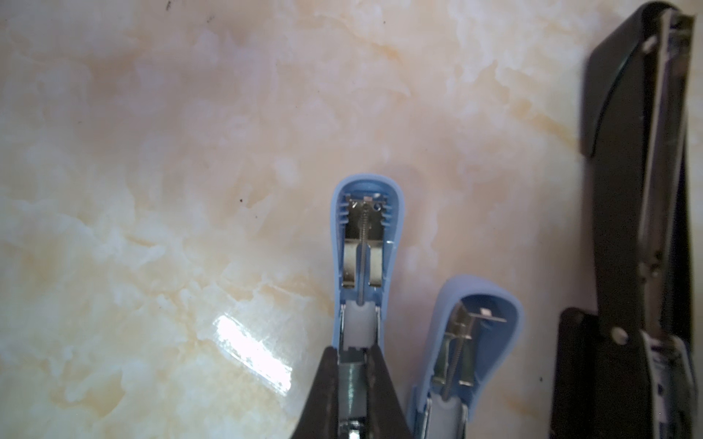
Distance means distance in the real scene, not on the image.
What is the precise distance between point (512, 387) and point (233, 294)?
143 millimetres

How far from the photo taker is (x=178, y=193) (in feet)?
0.424

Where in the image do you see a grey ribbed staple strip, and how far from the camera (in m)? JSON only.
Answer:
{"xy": [352, 383], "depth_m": 0.088}

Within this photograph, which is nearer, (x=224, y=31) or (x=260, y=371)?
(x=260, y=371)

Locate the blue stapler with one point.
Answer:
(365, 235)

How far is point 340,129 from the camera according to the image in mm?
133

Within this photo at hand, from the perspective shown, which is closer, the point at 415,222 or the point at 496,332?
the point at 496,332

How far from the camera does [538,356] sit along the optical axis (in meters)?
0.120

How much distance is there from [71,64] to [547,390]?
0.298 meters

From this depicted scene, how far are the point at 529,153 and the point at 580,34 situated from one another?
0.246 feet

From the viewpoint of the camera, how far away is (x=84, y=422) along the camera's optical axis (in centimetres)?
11.7

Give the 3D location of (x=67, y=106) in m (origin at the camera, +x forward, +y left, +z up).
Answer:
(0.135, 0.155, 0.059)

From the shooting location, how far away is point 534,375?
0.119 m

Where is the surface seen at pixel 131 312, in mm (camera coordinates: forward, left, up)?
(122, 109, -43)

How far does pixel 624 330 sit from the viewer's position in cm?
9.8

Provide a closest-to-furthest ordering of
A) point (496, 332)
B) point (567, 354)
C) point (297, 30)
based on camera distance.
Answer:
point (496, 332) < point (567, 354) < point (297, 30)

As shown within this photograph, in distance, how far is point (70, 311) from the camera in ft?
0.402

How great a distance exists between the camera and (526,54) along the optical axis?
5.45 inches

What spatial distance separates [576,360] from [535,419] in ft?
0.108
